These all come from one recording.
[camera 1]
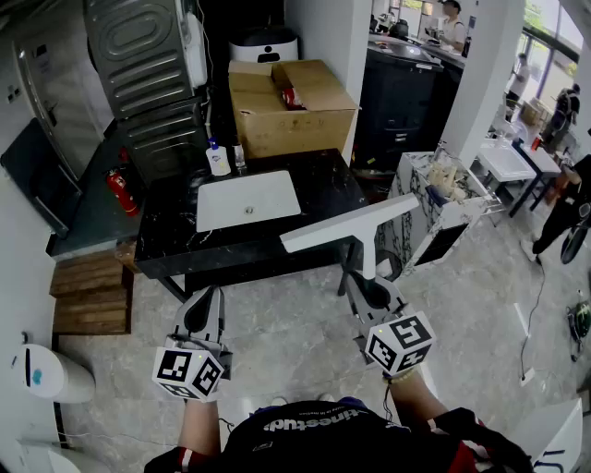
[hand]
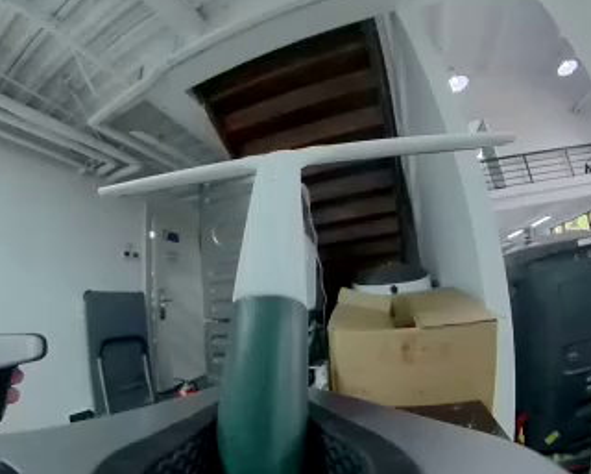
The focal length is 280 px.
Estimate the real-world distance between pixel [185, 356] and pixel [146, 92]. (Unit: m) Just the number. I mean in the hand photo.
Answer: 2.64
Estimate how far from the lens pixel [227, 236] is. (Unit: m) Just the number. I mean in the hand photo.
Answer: 1.39
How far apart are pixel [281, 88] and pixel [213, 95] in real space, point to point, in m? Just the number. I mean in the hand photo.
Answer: 0.49
